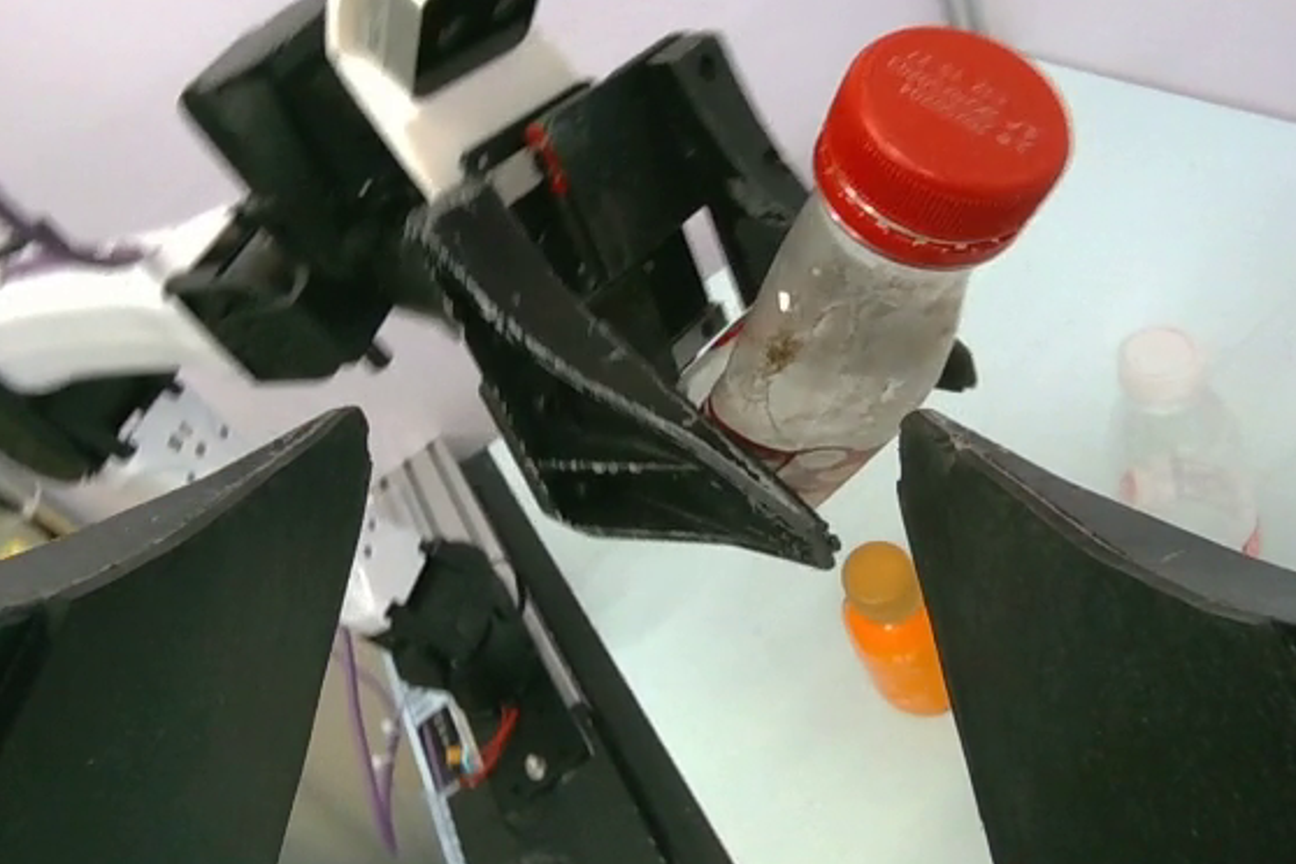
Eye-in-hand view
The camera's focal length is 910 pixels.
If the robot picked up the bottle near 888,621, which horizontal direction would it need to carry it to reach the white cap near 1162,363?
right
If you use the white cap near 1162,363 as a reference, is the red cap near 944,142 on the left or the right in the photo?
left
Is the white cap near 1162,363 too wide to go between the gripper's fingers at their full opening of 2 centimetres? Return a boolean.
true
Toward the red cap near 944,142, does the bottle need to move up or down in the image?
up
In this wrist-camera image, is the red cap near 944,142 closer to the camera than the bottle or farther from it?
closer
